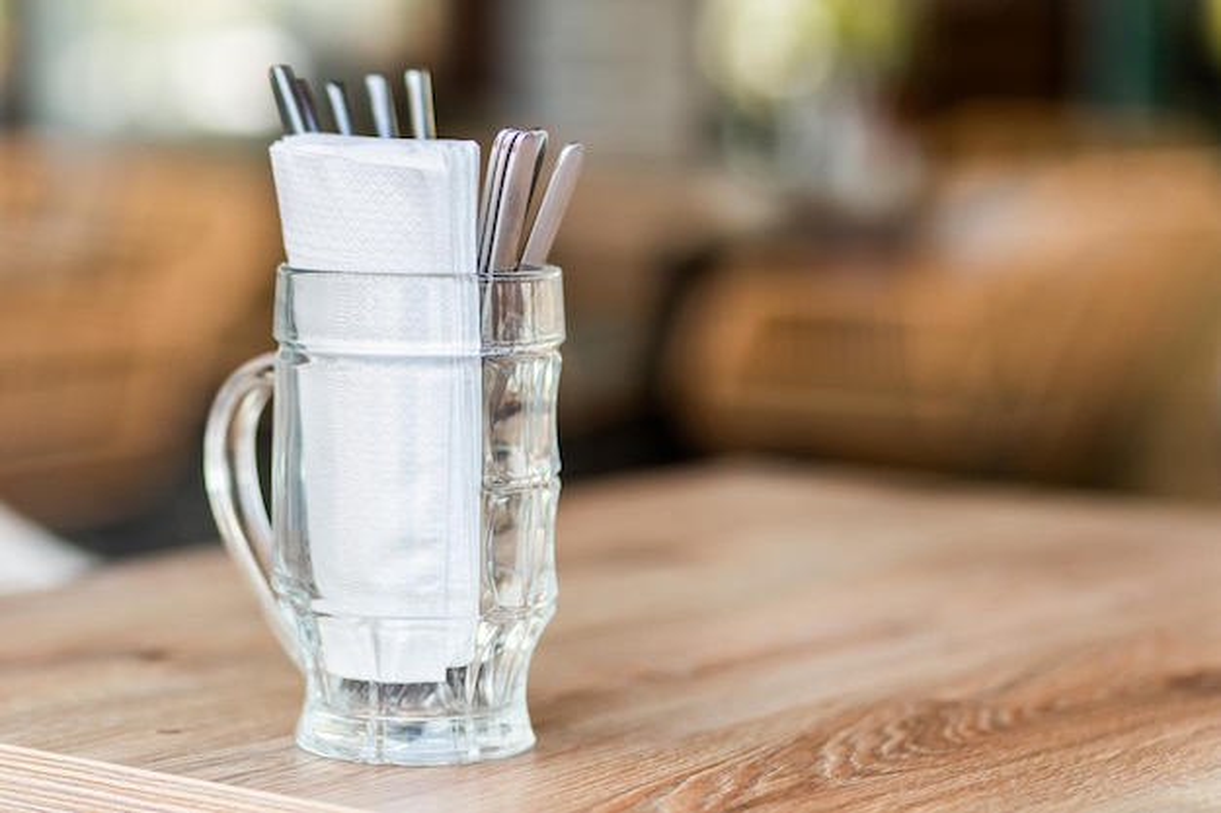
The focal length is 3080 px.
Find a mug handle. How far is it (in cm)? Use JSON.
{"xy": [242, 486], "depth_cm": 101.1}
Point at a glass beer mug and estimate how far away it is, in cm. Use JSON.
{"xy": [400, 503], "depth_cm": 93.4}
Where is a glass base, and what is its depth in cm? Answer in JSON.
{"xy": [416, 737], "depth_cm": 95.7}
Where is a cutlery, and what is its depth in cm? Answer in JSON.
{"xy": [513, 199], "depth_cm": 93.7}
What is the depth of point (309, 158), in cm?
92.1
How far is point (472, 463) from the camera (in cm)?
93.8
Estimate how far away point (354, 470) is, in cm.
93.6
